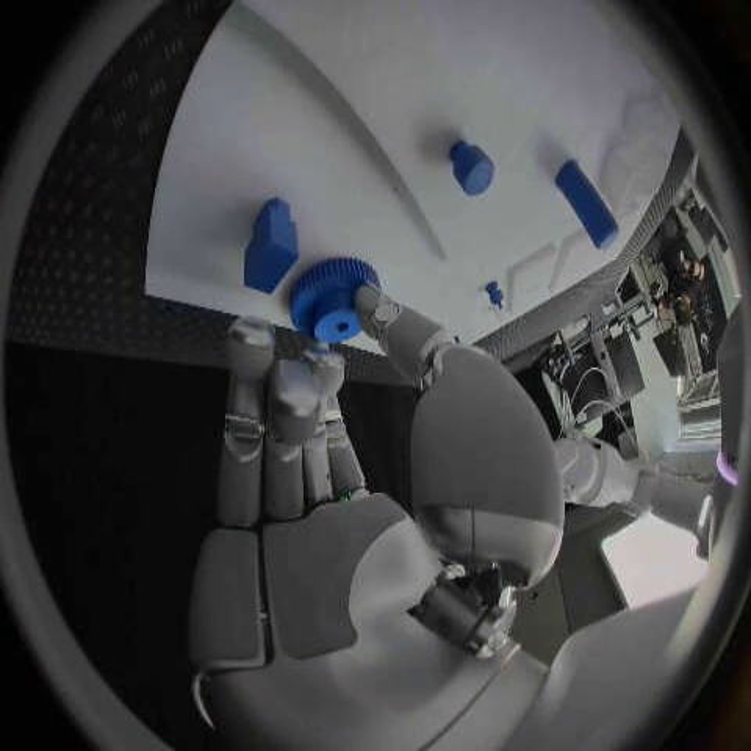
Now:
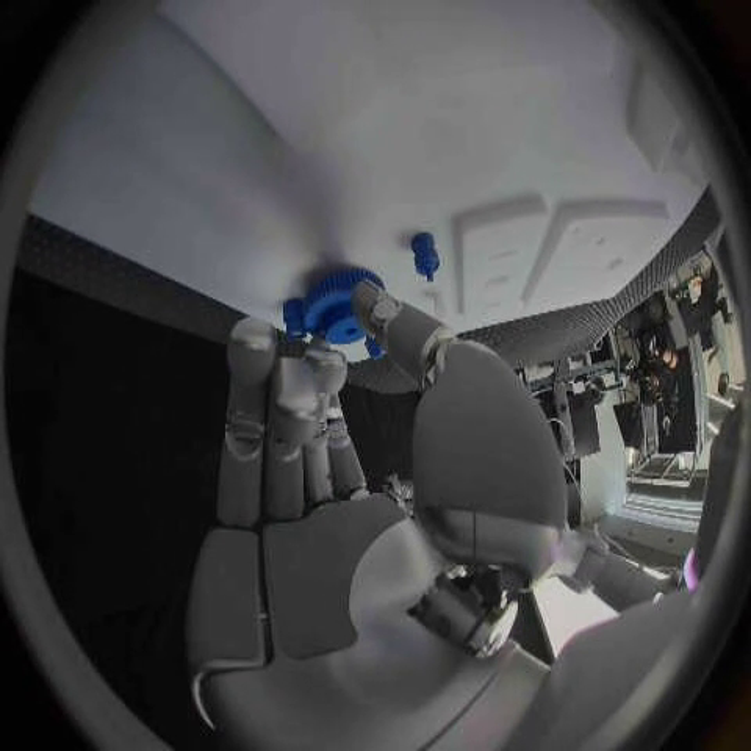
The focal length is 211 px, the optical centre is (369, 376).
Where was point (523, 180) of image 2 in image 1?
[544, 240]
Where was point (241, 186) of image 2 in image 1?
[411, 281]
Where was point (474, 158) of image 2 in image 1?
[521, 243]
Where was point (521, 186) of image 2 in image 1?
[543, 243]
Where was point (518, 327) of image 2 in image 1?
[549, 304]
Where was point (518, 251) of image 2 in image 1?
[544, 269]
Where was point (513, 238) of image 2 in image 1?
[541, 266]
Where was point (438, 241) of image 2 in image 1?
[500, 280]
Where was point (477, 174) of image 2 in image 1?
[522, 248]
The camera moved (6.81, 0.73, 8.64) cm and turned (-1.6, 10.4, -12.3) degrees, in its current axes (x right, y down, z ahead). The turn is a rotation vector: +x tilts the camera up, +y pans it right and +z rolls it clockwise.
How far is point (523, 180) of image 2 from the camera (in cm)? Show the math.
Match in image 1: (544, 240)
Lens distortion: too large to triangulate
Estimated depth ~ 6.6 cm
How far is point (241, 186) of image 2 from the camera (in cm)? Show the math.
Match in image 1: (411, 281)
Lens distortion: too large to triangulate
Estimated depth ~ 6.4 cm
